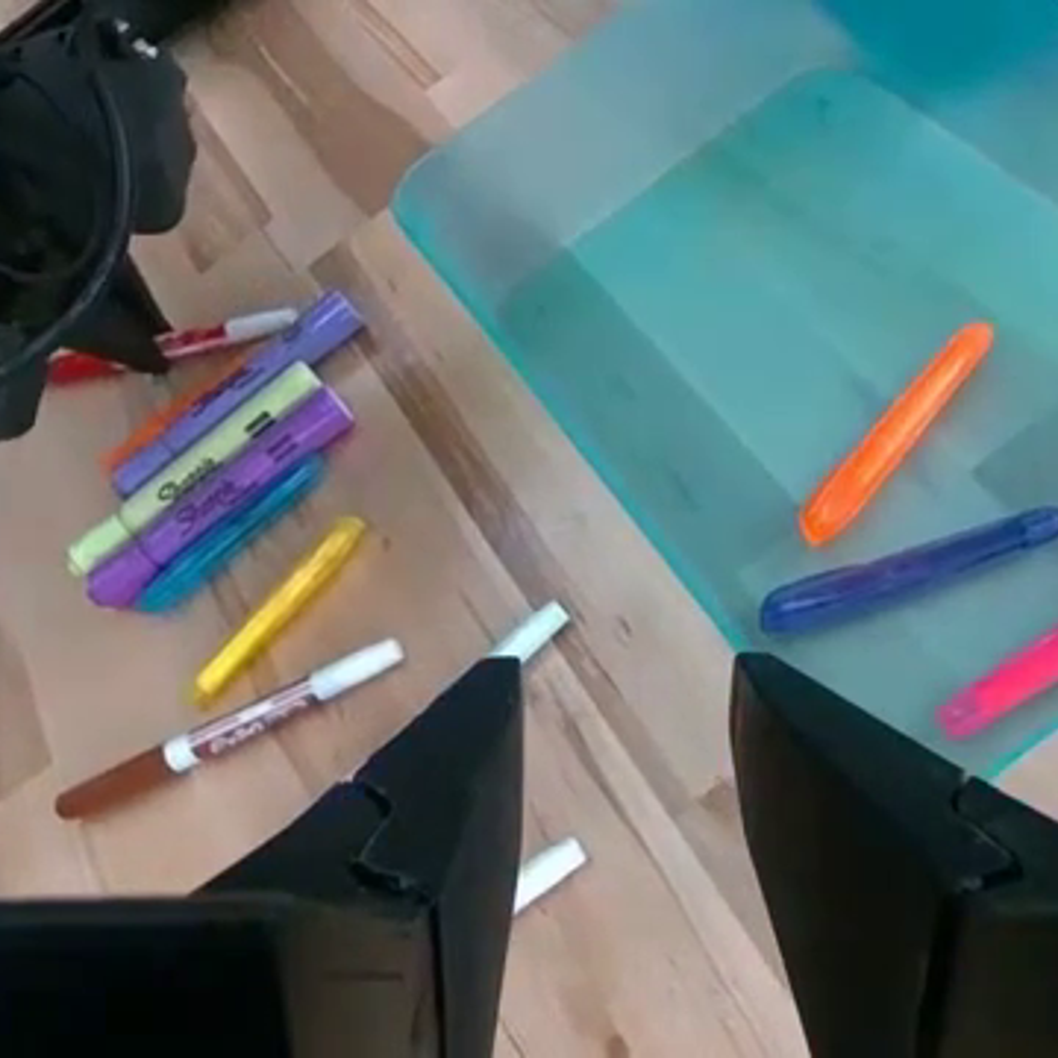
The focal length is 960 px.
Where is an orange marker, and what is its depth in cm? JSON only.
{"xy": [859, 480], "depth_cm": 28.5}
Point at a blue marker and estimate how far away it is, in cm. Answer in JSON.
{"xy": [844, 592], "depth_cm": 27.5}
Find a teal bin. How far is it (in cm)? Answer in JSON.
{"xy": [794, 180], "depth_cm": 34.6}
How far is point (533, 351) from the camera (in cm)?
35.4
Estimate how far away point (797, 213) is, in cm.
34.0
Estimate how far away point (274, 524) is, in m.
0.36
